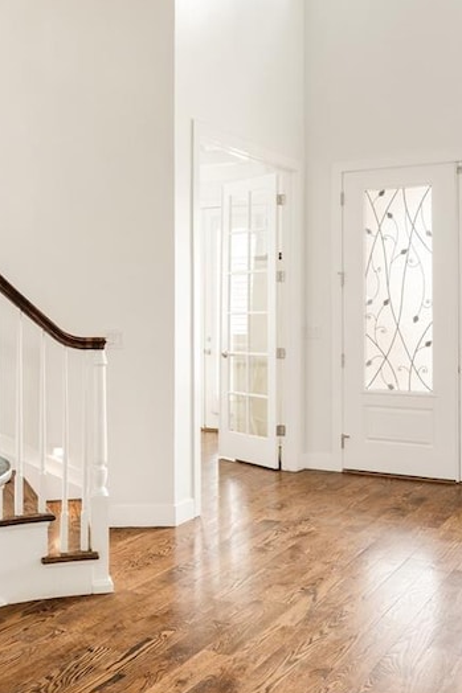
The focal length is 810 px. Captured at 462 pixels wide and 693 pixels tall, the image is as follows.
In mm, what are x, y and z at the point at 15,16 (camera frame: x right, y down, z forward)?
(-1322, -2027, 4795)

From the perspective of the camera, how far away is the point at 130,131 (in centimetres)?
477

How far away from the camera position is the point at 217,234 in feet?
27.9

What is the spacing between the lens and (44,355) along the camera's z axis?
3563 mm

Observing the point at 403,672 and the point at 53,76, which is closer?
the point at 403,672

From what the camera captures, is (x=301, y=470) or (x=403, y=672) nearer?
(x=403, y=672)

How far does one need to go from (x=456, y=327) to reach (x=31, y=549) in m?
3.72

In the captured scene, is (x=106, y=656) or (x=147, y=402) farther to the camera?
(x=147, y=402)

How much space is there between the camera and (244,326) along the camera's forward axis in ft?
22.4

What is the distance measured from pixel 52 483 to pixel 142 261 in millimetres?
1449

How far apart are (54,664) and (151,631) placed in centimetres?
46

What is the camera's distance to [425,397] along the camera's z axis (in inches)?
245

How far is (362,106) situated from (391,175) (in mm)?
608

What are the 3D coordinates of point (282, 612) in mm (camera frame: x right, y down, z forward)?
(214, 1129, 3524)

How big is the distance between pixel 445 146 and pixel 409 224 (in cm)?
63

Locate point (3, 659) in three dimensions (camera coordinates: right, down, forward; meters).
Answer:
(-0.84, 1.15, 2.99)

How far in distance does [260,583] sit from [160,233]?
6.87 feet

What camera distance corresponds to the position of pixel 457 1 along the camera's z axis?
5990 millimetres

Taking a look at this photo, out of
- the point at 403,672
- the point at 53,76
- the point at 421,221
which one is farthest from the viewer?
the point at 421,221

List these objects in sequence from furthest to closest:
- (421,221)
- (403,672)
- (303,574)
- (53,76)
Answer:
1. (421,221)
2. (53,76)
3. (303,574)
4. (403,672)

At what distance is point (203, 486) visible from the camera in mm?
5985

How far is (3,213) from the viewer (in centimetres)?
486

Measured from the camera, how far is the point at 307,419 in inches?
262
